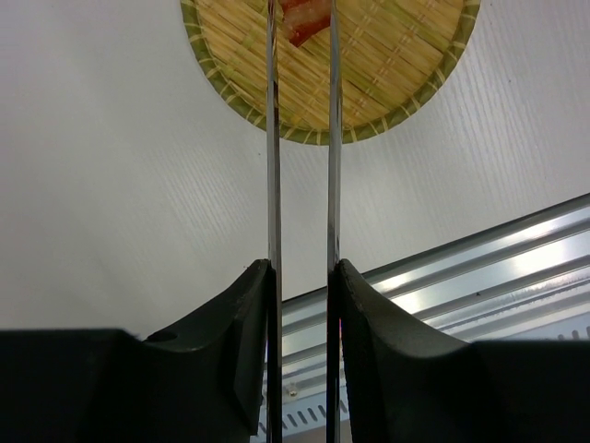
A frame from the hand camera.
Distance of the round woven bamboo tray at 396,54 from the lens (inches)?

9 in.

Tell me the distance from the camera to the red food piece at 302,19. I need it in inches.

9 in.

